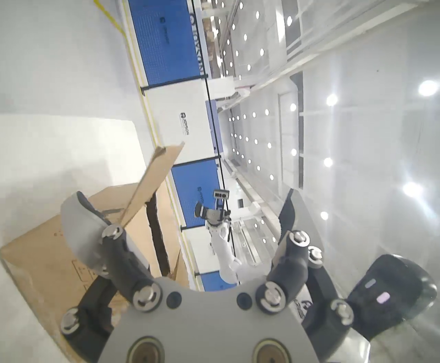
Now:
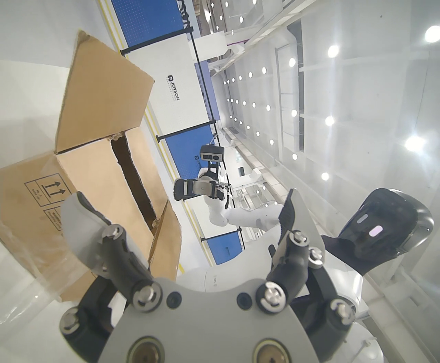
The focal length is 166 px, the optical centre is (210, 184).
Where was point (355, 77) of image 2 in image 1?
[352, 124]
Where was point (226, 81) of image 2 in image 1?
[231, 119]
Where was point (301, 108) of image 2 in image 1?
[301, 148]
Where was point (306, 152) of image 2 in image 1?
[305, 190]
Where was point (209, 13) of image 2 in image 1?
[221, 60]
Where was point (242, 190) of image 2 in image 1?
[240, 223]
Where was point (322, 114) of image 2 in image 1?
[321, 155]
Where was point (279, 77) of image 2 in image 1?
[281, 119]
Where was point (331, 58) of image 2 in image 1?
[329, 106]
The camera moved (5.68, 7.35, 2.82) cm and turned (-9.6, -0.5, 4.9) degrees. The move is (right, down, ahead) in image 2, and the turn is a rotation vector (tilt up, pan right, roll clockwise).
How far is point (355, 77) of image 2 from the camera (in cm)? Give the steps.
Same point in image 1: (352, 124)
Lens distortion: too large to triangulate
Depth by eye ≈ 395.1 cm
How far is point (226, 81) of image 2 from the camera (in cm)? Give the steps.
Same point in image 1: (231, 119)
Lens distortion: small
Without the rotation = (231, 119) rotated by (9.6, 0.5, -4.9) degrees = (227, 82)
Disparity in x = 227 - 226 = 1 px, too small to triangulate
Depth by eye ≈ 804.7 cm
